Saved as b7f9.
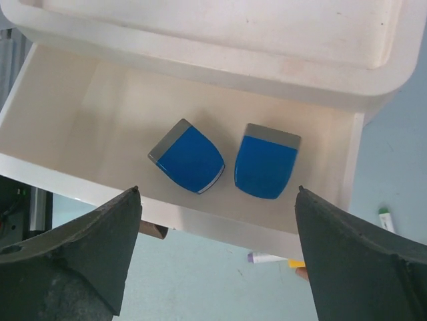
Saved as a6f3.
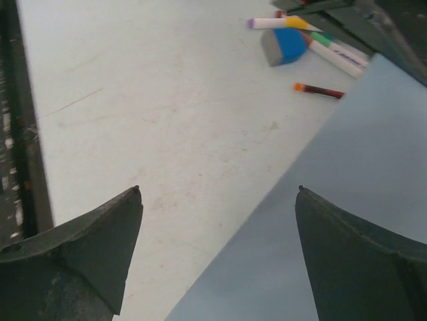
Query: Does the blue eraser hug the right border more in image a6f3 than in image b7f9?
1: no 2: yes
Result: 2: yes
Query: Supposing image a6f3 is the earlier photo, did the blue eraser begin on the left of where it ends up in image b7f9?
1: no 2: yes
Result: 1: no
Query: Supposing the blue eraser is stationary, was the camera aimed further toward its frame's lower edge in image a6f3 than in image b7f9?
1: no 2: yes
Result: 2: yes
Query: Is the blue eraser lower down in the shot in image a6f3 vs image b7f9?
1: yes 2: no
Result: 2: no
